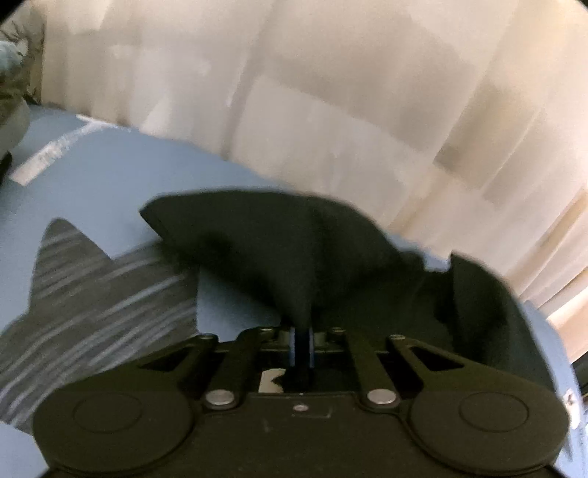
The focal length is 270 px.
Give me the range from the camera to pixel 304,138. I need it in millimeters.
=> 310 mm
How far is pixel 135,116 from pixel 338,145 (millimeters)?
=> 271 mm
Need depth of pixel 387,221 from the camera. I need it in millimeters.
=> 380 mm
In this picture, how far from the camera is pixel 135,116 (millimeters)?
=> 281 mm
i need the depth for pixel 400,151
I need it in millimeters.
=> 311 mm
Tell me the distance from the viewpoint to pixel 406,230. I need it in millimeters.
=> 386 mm
